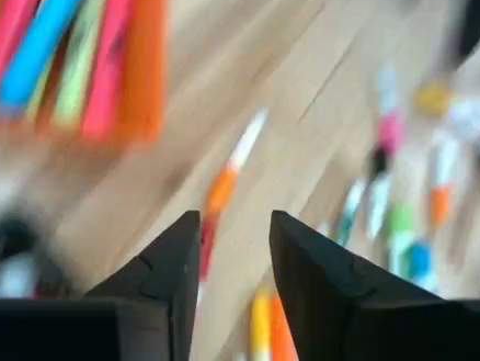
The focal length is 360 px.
### On the screen, to get to the orange-and-white marker @ <223, 187>, which vertical direction does the yellow marker @ <262, 301> need to take?
up

### When the pink marker @ <11, 37> is moved to the orange-and-white marker @ <223, 187>, does it go right or left in the photo?
right

### Could you check if the yellow marker @ <262, 301> is to the left or right of the pink marker @ <11, 37> in this image?
right

### Tell me whether the orange-and-white marker @ <223, 187> needs to go down or up in the image to reach the pink marker @ <11, 37>.
up

